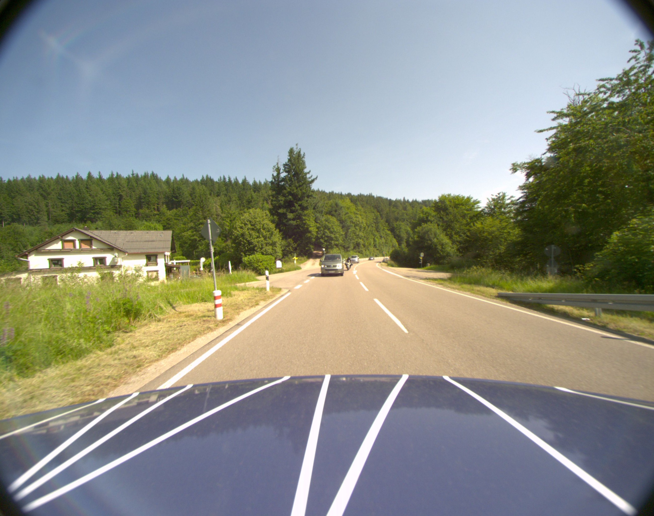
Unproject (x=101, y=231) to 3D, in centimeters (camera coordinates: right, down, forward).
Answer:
(-3681, -477, 3727)

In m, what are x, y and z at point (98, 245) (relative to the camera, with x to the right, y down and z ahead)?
(-34.49, -2.34, 34.50)

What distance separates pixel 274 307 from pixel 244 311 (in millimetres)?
1033

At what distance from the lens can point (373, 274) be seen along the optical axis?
20.9 m

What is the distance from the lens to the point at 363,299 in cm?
902

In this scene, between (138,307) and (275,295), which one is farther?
(275,295)

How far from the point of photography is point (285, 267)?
4188 cm

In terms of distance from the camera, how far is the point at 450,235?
4697cm

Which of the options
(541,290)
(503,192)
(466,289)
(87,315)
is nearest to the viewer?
(87,315)

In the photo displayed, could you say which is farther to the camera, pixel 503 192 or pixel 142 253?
pixel 503 192

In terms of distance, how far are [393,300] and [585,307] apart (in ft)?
15.8

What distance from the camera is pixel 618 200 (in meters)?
11.8

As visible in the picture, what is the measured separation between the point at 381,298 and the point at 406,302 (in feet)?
3.70

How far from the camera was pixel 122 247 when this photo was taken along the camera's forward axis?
118ft

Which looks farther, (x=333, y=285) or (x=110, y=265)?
(x=110, y=265)

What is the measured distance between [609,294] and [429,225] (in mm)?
38436

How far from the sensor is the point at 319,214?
64.1 m

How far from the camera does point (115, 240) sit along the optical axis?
1441 inches

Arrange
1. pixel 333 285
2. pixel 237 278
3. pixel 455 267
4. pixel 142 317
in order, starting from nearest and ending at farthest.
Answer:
pixel 142 317 → pixel 333 285 → pixel 237 278 → pixel 455 267

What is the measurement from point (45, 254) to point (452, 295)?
4993cm

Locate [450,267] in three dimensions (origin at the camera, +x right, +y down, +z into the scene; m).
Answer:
(16.78, 0.93, 31.69)

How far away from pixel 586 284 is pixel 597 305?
169 inches

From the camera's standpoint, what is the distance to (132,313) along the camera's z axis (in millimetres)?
5896
